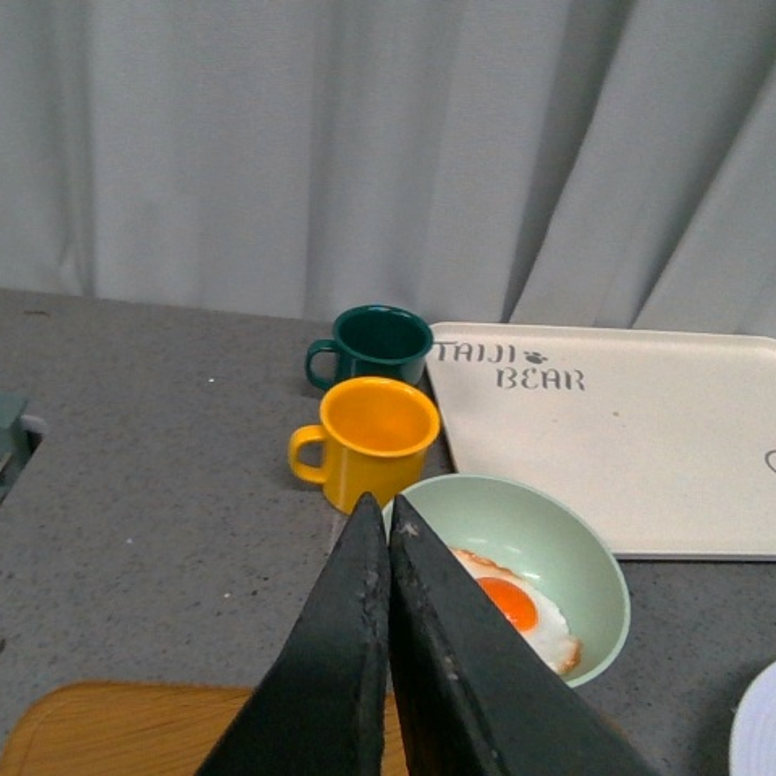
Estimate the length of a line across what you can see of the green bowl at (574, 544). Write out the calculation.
Actual span ~ 12.3 cm
Opposite edges: (465, 474), (620, 652)
Span in pixels = sqrt((620 - 465)**2 + (652 - 474)**2) = 236 px
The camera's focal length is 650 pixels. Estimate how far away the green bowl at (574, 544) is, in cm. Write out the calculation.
Distance = focal length * actual span / span in pixels = 650 * 12.3 / 236 = 33.9 cm
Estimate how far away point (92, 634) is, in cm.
34.8
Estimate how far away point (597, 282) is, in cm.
57.9
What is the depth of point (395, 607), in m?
0.083
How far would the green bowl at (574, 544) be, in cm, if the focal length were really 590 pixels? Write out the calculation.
Distance = focal length * actual span / span in pixels = 590 * 12.3 / 236 = 30.8 cm
